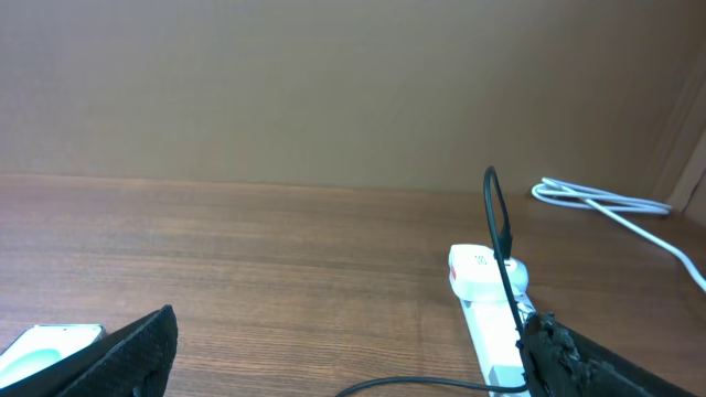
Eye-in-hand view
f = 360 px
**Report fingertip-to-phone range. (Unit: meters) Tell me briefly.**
approx 0.352 m

